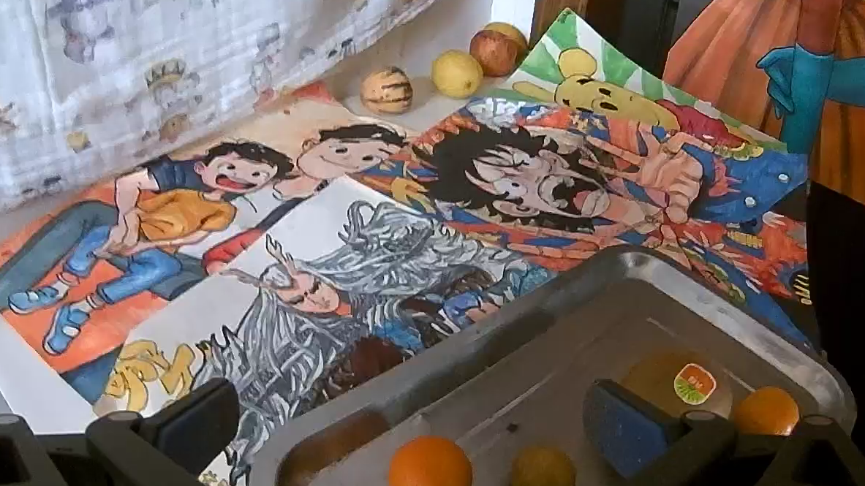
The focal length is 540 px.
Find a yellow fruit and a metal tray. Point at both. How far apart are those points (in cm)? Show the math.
Yellow fruit: pixel (457, 73), depth: about 58.2 cm
Metal tray: pixel (506, 386), depth: about 26.9 cm
Gap across the image: about 26.9 cm
Depth gap = 58.2 - 26.9 = 31.3 cm
Total distance = sqrt(gap across the image^2 + depth gap^2) = sqrt(26.9^2 + 31.3^2) = 41.3 cm
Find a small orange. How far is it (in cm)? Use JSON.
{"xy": [428, 475], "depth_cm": 19.9}
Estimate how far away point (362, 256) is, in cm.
34.6
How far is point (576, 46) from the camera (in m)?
0.702
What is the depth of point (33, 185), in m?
0.307
